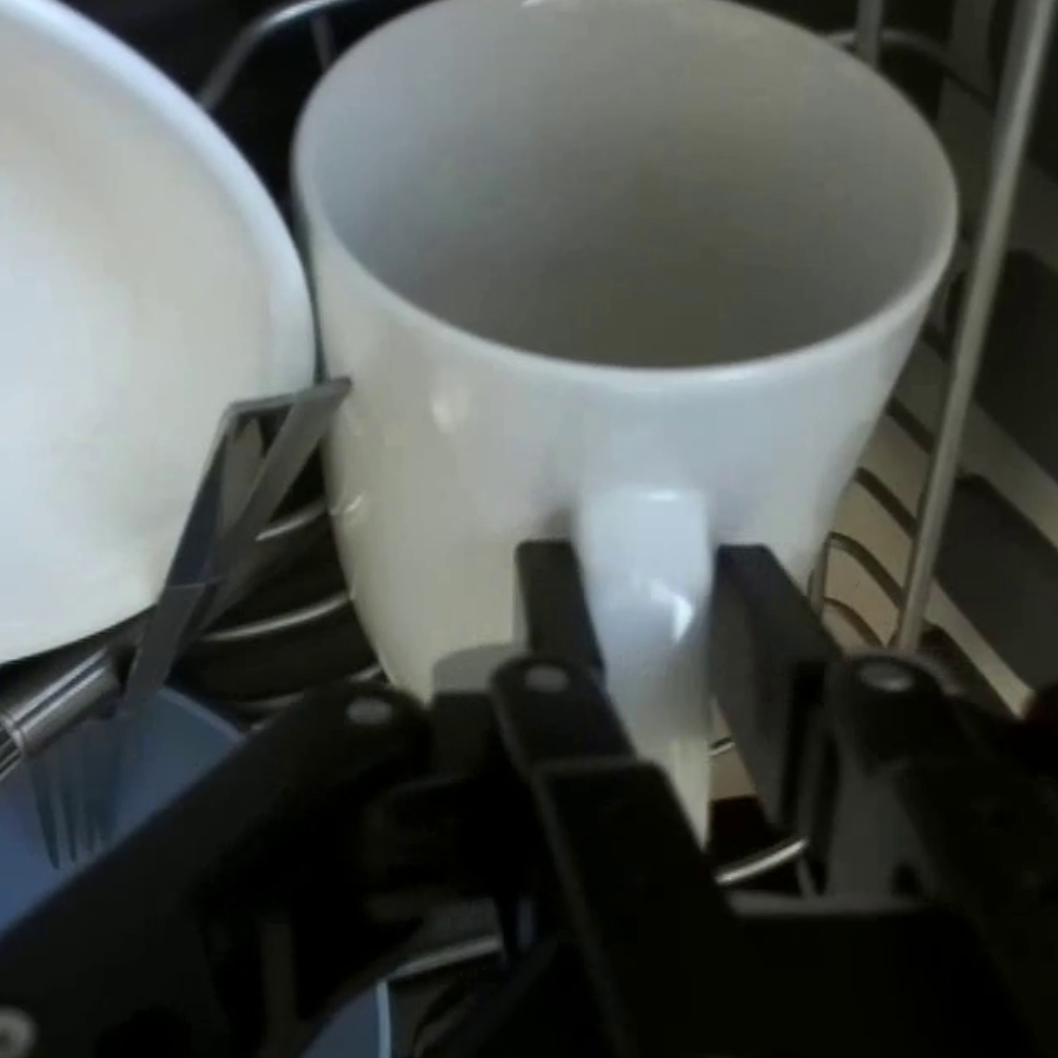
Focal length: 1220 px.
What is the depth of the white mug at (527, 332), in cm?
17.4
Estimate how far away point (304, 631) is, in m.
0.286
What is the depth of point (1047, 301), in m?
0.216
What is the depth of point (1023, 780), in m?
0.102
